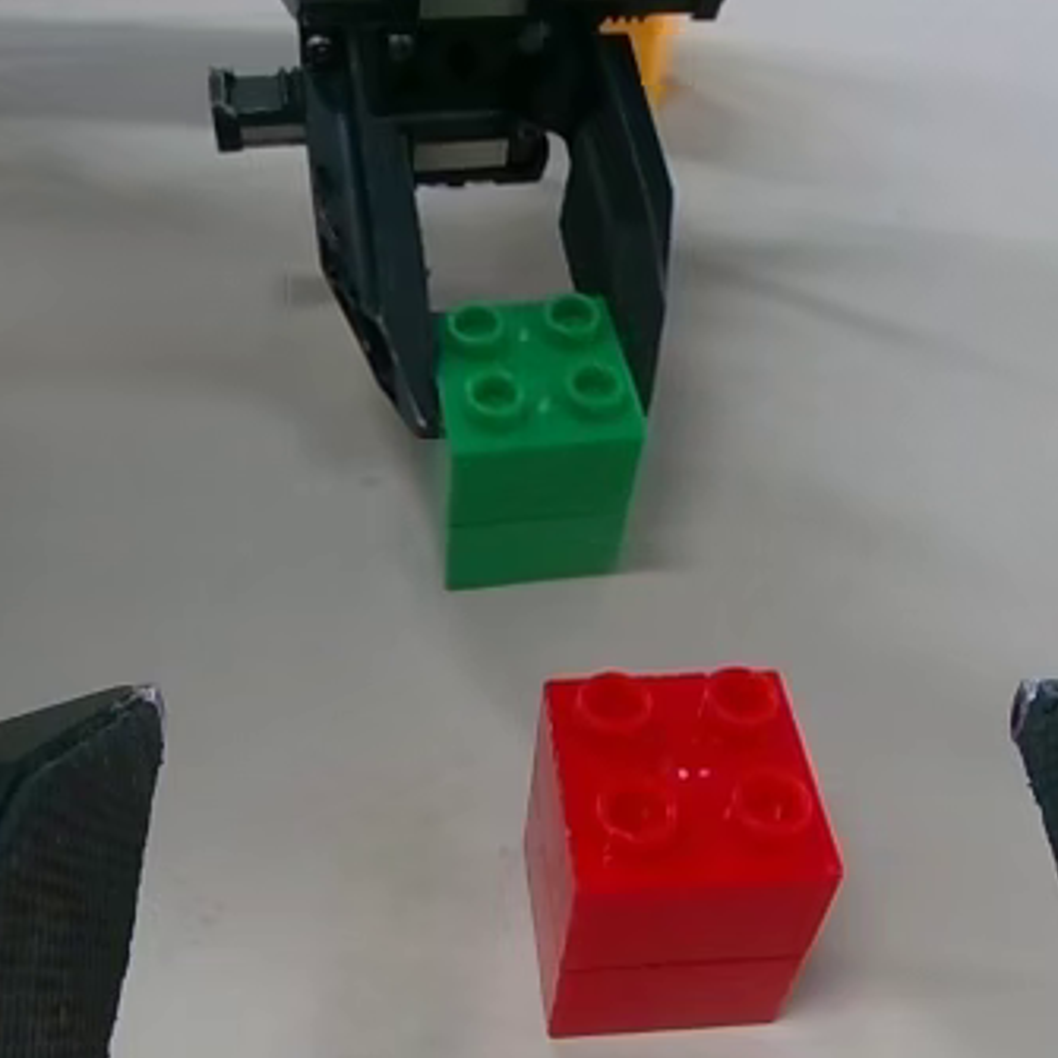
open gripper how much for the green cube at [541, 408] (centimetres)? Roughly 3.1 cm.
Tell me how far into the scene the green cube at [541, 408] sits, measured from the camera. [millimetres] Roughly 198 mm.
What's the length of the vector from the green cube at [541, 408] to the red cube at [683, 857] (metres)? Roughly 0.084 m.
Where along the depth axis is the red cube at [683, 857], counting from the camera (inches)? Roughly 5.5 in.
